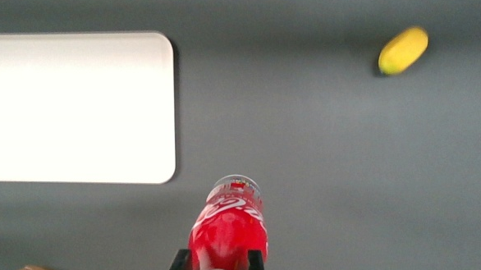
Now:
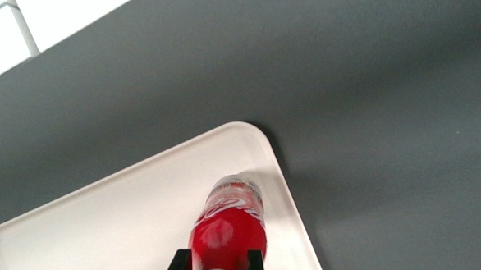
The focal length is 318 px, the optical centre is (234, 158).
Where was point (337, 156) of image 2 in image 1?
[205, 82]
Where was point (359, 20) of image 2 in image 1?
[244, 17]
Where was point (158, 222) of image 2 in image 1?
[96, 79]
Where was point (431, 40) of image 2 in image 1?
[272, 43]
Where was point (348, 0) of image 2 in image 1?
[243, 4]
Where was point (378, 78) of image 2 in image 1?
[241, 51]
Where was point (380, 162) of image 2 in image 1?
[225, 94]
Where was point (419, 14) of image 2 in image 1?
[272, 28]
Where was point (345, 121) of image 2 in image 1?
[216, 66]
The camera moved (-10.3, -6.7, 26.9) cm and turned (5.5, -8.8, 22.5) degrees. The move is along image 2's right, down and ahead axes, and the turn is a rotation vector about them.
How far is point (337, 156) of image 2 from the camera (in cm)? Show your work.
In image 1: (205, 82)
Lens distortion: small
Corrected for the turn = (205, 82) rotated by (-5.5, 8.8, -22.5) degrees = (232, 120)
Shift in x = 232 - 337 = -105 px
Pixels from centre = 232 - 234 = -2 px
Depth = (focal length × move right - pixels from centre × move ahead) / shift = (318 × (-10.3) - (-2) × 26.9) / (-105) = (-3275.4 - (-53.8)) / (-105) = -3221.6 / (-105) = 30.7 cm
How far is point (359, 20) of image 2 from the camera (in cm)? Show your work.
In image 1: (244, 17)
Lens distortion: small
Corrected for the turn = (244, 17) rotated by (-5.5, 8.8, -22.5) degrees = (243, 48)
Shift in x = 243 - 359 = -116 px
Pixels from centre = 243 - 234 = 9 px
Depth = (focal length × move right - pixels from centre × move ahead) / shift = (318 × (-10.3) - 9 × 26.9) / (-116) = (-3275.4 - 242.1) / (-116) = -3517.5 / (-116) = 30.3 cm
